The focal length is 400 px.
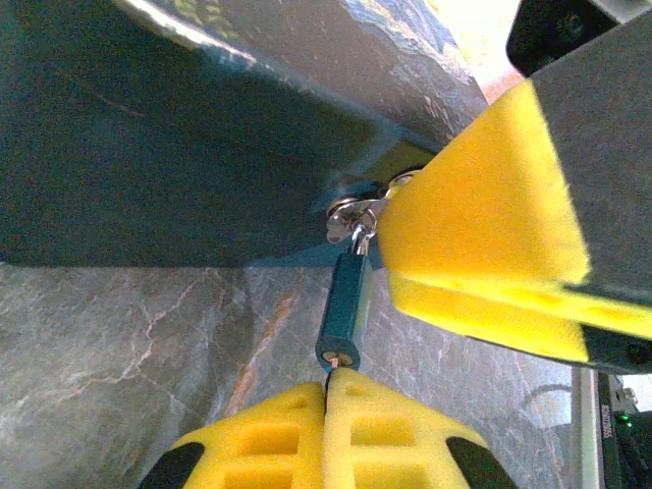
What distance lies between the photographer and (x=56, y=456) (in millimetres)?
79

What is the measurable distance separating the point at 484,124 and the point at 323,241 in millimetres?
73

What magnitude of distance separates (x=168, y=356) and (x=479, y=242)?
82mm

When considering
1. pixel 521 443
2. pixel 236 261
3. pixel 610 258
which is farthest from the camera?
pixel 521 443

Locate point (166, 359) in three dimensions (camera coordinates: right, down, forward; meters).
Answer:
(-0.040, 0.030, 0.104)

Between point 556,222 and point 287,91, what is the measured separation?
4.3 cm

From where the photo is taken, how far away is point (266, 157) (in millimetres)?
76

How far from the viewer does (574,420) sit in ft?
0.966

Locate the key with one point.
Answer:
[333, 363]

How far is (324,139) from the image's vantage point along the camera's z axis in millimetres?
75

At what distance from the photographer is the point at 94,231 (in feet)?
0.278

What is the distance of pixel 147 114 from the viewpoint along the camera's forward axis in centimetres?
5.8

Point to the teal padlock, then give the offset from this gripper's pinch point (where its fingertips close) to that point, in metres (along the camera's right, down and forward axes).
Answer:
[343,309], offset (0.004, -0.020, 0.002)

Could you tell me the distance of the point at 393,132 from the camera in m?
0.081

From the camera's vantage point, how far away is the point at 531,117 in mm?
60

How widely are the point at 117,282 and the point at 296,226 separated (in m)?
0.049

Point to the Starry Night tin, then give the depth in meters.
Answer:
(205, 133), 0.065 meters

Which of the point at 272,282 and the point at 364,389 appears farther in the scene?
the point at 272,282

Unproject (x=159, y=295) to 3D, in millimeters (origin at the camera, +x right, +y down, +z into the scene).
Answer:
(-45, 14, 110)

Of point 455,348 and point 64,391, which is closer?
point 64,391
